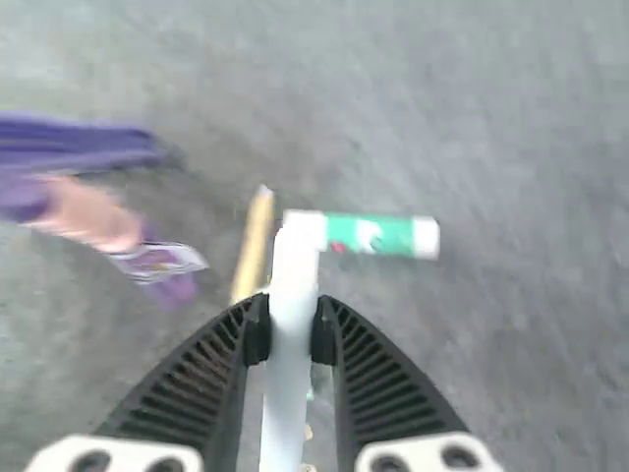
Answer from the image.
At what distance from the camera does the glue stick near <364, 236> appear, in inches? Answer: Roughly 9.4 inches from the viewpoint.
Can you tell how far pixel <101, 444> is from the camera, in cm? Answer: That's 7.4 centimetres.
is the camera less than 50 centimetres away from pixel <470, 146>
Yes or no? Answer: yes
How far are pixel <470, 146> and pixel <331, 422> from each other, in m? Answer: Roughly 0.170 metres in a straight line.
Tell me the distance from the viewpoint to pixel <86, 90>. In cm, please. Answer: 30.1 centimetres.
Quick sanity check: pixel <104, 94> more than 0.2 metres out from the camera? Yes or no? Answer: yes
